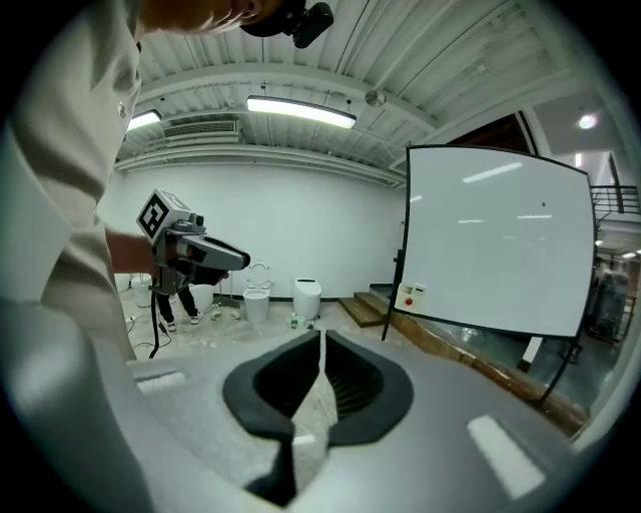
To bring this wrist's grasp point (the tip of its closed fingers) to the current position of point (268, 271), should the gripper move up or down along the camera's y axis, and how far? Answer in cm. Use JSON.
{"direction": "down", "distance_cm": 19.6}

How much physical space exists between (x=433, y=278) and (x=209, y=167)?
135.79 inches

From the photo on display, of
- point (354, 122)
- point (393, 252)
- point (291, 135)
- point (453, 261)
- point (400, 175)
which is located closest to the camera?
point (453, 261)

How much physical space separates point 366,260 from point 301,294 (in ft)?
5.189

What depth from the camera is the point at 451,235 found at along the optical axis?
57.7 centimetres

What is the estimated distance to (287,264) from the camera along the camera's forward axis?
8.676 ft

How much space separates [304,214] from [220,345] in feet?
7.526

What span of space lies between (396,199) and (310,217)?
2004 mm

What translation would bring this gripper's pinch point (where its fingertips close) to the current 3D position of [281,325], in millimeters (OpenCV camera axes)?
(-547, 909, 1798)

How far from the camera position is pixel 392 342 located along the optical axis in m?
1.676

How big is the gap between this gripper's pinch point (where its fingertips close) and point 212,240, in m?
0.247

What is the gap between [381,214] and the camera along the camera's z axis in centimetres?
303.3

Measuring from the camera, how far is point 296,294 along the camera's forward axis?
2.161m

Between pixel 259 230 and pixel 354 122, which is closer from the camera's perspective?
pixel 354 122

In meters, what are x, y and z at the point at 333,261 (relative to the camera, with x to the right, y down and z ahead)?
(0.197, 0.124, 2.849)

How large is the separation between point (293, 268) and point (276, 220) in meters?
0.888

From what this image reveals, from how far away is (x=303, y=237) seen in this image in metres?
2.675

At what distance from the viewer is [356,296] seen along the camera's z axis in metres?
2.921

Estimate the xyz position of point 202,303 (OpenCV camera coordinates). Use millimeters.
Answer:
(-1783, 724, 1842)

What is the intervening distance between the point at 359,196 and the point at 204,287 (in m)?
3.138

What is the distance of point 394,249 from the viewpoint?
318.6 centimetres

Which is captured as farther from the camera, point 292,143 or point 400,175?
point 400,175

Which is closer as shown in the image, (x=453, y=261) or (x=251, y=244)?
(x=453, y=261)

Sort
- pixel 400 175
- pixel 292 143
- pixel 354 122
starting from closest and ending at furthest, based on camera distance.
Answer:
pixel 354 122
pixel 292 143
pixel 400 175

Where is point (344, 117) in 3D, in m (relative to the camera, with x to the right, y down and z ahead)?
(0.232, -1.490, 1.302)

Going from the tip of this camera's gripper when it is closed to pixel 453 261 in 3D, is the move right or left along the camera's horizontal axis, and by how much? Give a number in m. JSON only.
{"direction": "right", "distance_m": 0.615}

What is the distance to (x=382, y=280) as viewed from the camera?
317.5 cm
